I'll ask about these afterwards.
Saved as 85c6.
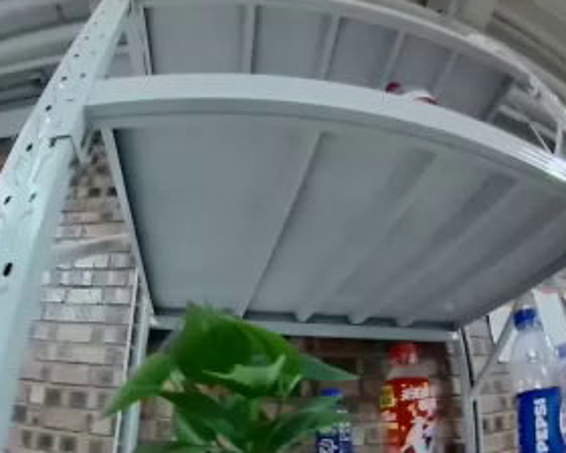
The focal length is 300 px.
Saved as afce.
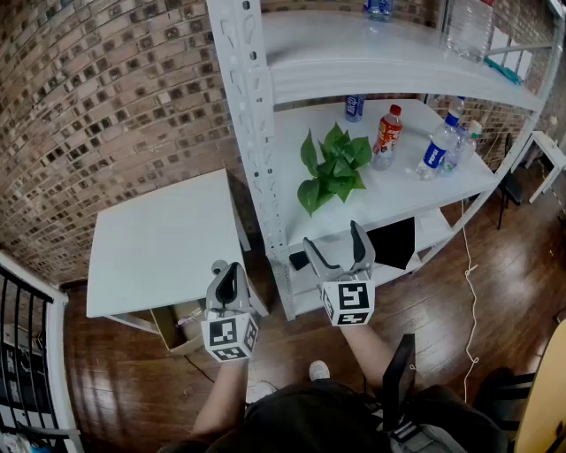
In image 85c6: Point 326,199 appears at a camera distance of 45.4 cm.
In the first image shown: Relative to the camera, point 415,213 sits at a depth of 51.1 cm.
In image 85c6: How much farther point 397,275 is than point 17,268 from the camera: 55.4 cm.
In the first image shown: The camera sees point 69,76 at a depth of 27.0 cm.
